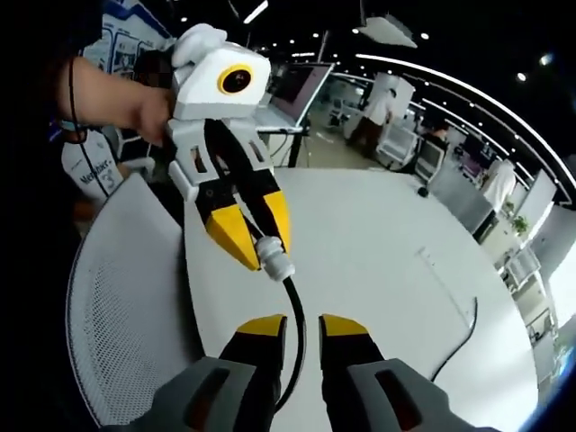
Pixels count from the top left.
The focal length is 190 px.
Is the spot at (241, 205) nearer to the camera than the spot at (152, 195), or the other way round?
The spot at (152, 195) is nearer the lens.
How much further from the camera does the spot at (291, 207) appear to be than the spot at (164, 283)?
23.9 cm.
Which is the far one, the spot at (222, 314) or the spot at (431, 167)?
Probably the spot at (431, 167).
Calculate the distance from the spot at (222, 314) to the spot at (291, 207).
I get 30.9 cm.
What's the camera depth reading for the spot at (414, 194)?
Around 79.8 cm.
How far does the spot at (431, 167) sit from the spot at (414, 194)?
172.3 cm or so.
